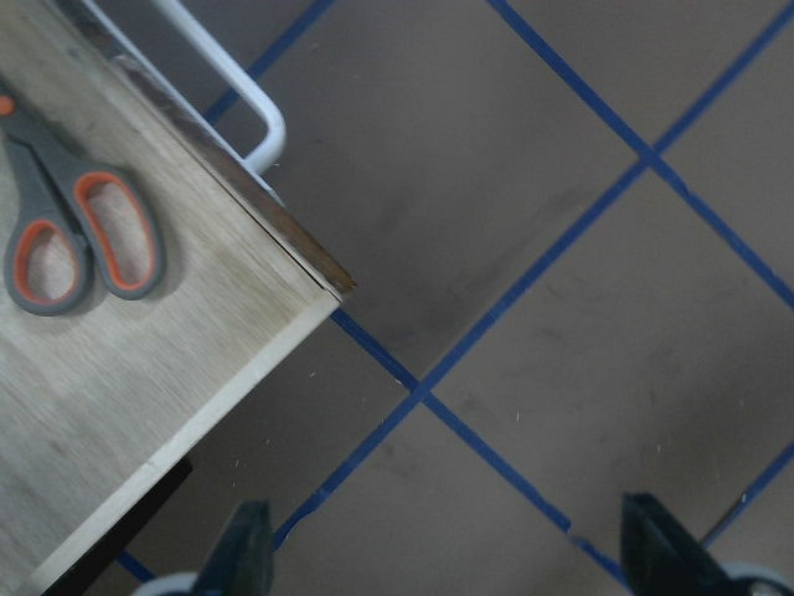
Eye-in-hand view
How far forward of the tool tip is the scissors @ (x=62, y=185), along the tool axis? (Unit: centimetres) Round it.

In the pointing direction, the distance still to close between the jaws and the scissors @ (x=62, y=185) is 14 centimetres.

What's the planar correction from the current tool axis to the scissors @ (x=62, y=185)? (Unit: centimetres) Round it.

The in-plane displacement from the gripper axis to the scissors @ (x=62, y=185) amounts to 18 centimetres left and 10 centimetres up.

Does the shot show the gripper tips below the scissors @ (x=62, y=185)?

Yes.

